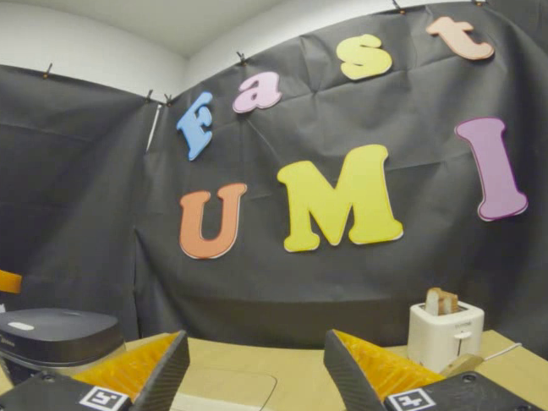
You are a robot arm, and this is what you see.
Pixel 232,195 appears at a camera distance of 104.6 cm.
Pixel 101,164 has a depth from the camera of 124.1 cm.
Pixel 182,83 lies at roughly 235.6 cm from the camera.
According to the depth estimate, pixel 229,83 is 130.7 cm from the camera.
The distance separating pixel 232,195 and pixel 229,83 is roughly 72.9 cm.
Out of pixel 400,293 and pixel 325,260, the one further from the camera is pixel 325,260.
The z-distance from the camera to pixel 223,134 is 119.8 cm.
